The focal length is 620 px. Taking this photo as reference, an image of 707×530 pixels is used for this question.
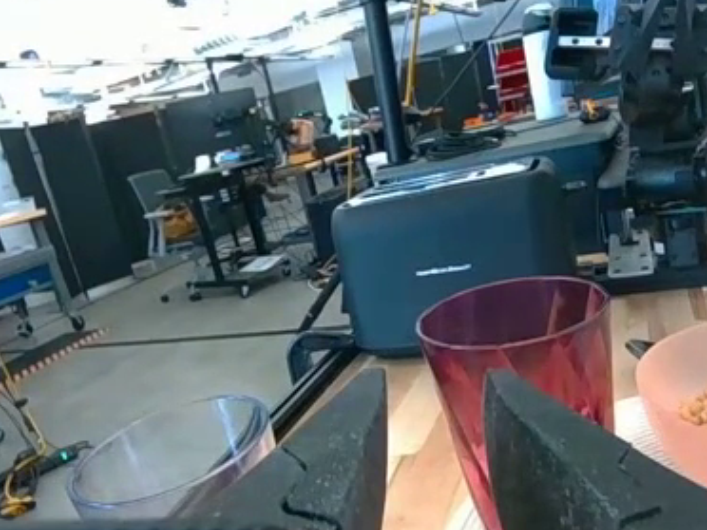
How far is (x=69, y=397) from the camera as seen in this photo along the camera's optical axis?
3.359 meters

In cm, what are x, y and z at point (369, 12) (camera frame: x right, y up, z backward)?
(3.3, 49.0, -121.2)

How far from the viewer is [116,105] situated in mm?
5505

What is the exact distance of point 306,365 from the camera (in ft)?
2.304

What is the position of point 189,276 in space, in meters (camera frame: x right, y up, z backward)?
(-1.403, -0.102, -5.349)

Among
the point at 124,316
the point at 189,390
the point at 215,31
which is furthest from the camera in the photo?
the point at 215,31

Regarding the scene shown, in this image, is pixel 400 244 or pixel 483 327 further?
pixel 400 244

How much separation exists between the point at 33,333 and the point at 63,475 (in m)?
2.255

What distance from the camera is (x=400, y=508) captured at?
0.417m

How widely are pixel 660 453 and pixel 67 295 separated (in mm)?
4837

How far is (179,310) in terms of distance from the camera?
4.572 metres

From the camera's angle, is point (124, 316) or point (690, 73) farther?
point (124, 316)

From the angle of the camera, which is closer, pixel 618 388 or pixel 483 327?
pixel 483 327

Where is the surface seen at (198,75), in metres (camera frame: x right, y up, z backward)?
(-1.359, 1.672, -5.546)

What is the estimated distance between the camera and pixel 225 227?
5215 mm

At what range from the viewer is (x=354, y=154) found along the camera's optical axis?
5225mm

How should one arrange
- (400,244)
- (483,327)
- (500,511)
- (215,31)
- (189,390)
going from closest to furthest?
(500,511) < (483,327) < (400,244) < (189,390) < (215,31)

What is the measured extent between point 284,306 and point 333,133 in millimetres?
2192

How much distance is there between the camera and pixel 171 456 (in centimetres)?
28.0

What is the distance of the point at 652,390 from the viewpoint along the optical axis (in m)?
0.397

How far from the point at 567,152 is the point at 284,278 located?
147.70 inches

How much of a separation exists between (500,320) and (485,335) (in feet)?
0.037

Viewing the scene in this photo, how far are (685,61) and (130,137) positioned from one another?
5127 mm
